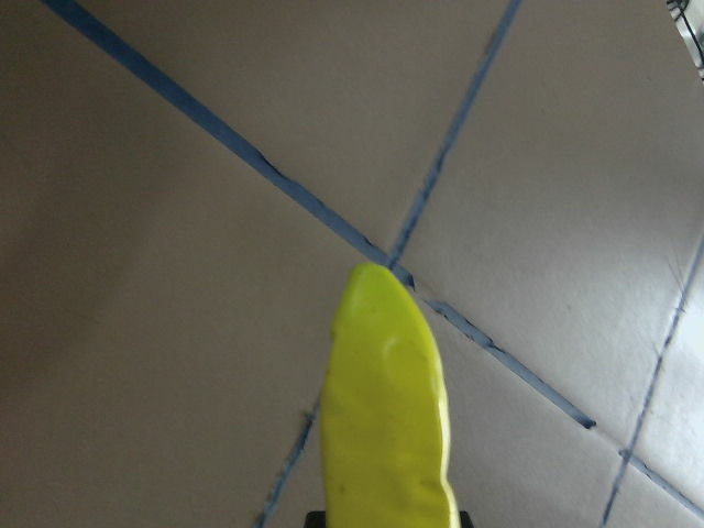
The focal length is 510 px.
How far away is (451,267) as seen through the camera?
39.2 cm

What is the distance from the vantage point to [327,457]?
13.8cm

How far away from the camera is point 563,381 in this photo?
0.49 metres

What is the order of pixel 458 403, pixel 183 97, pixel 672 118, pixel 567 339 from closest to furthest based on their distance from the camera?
pixel 183 97
pixel 458 403
pixel 567 339
pixel 672 118

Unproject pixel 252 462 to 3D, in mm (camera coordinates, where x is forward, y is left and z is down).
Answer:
(311, 61, 119)

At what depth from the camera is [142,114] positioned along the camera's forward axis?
254 millimetres

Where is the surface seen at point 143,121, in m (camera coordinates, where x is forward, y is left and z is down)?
(0.255, 0.104, -0.073)

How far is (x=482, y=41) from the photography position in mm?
385

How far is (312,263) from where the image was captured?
12.60 inches

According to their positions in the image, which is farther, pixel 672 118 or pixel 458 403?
pixel 672 118

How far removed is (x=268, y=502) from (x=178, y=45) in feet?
0.88

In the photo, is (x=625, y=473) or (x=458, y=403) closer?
(x=458, y=403)

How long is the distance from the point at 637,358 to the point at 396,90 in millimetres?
425

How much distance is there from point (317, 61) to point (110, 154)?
0.13m

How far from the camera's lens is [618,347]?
54.5cm

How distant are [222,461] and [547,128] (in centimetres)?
36.7

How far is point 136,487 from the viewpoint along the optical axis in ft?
0.89

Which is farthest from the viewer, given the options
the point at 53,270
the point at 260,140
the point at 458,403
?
the point at 458,403

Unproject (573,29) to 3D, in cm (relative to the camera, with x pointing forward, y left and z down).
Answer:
(44.9, -19.5, -20.9)

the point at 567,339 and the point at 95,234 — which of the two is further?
the point at 567,339

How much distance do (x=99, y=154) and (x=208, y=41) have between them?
3.26 inches

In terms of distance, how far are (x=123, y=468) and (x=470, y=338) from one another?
26.5 centimetres

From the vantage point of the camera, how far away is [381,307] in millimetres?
147
